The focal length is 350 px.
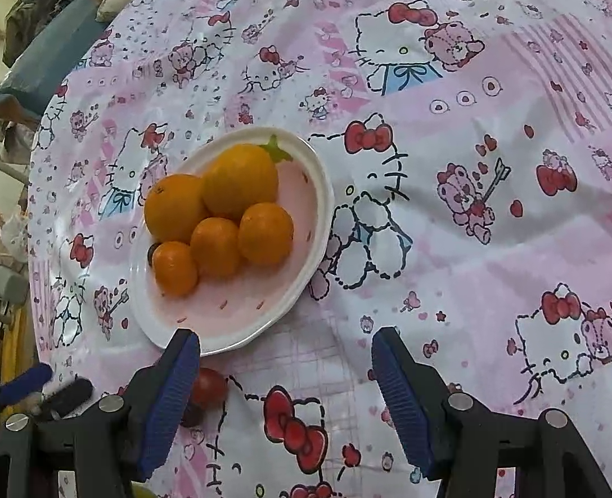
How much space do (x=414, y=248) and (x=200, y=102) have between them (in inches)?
11.52

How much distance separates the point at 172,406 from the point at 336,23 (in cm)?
38.6

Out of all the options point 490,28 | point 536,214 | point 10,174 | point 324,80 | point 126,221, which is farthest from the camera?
point 10,174

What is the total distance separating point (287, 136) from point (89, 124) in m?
0.39

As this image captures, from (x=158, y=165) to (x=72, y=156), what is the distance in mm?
214

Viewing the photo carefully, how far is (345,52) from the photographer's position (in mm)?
299

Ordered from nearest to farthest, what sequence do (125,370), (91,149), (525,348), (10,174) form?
1. (525,348)
2. (125,370)
3. (91,149)
4. (10,174)

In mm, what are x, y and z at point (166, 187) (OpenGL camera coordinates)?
(-114, 50, -266)

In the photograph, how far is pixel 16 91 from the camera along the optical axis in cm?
36.8

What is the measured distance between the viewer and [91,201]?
1.188ft

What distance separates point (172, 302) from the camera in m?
0.27

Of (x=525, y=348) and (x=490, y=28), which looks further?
(x=490, y=28)

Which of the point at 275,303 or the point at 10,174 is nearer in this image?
the point at 275,303

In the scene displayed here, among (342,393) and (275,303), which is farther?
(275,303)

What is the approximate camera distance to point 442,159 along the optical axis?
0.21 m

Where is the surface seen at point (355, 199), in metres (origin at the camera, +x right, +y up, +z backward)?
(0.033, 0.033, -0.229)

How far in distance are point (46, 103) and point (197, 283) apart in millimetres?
464

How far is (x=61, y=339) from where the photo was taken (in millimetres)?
295

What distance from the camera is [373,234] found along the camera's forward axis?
21.7cm

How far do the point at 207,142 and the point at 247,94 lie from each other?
0.206 feet

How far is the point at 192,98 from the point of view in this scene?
0.37 m

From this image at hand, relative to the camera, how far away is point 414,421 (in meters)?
0.07

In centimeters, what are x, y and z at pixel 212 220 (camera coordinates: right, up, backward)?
(-6.8, 2.1, -24.8)
